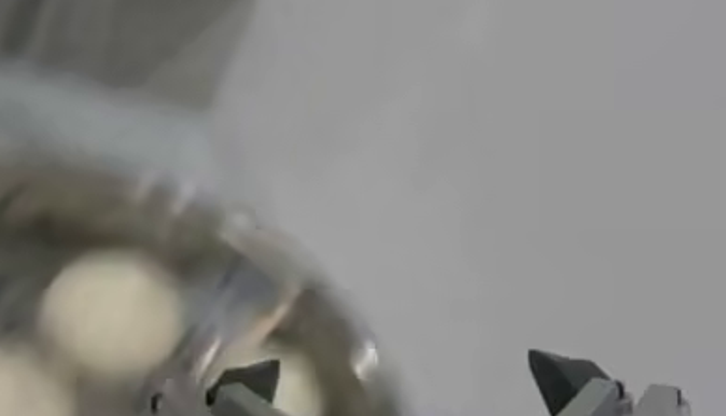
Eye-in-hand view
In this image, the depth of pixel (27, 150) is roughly 65.2 cm.
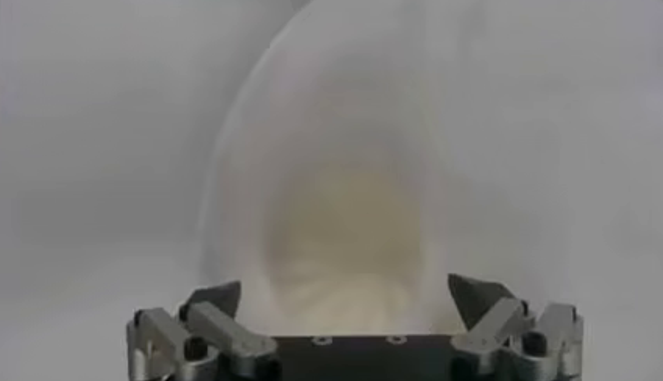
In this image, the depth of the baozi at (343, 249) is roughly 26.2 cm.
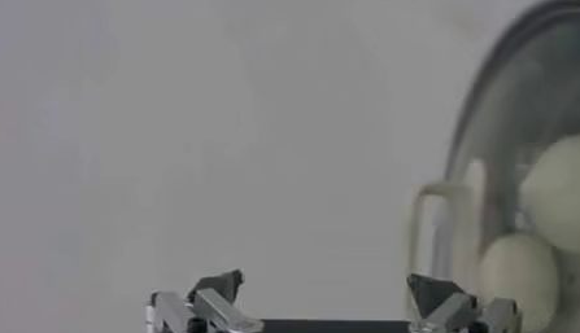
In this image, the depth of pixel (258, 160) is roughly 61.4 cm.
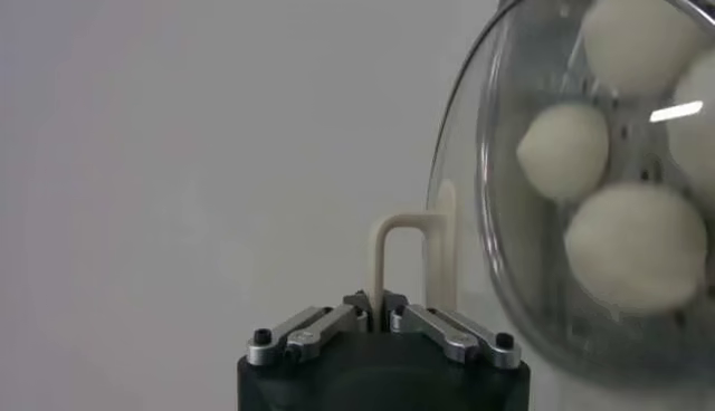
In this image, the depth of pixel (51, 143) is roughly 50.7 cm.
